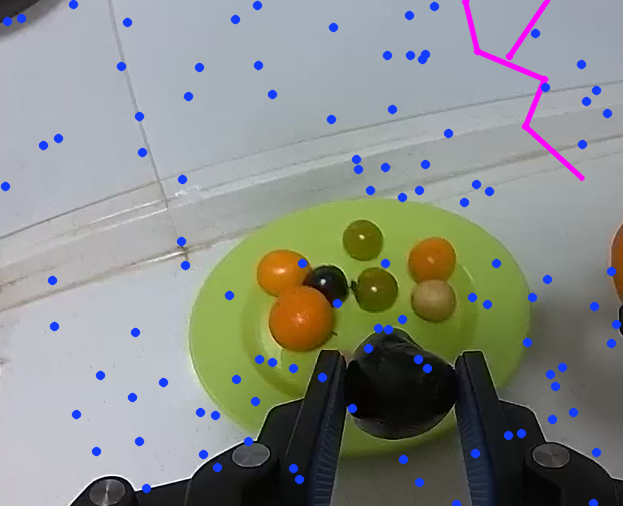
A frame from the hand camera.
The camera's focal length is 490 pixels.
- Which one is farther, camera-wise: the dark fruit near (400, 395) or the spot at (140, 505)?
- the dark fruit near (400, 395)
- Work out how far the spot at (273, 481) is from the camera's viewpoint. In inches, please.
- around 3.0 in
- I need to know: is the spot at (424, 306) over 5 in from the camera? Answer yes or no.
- yes
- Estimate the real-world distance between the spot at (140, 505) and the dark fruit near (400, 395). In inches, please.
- around 2.4 in
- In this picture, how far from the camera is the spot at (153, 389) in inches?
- around 11.7 in
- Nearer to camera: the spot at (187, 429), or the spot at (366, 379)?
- the spot at (366, 379)
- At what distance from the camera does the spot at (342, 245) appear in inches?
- around 14.2 in
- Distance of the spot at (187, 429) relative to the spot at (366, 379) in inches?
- around 7.8 in
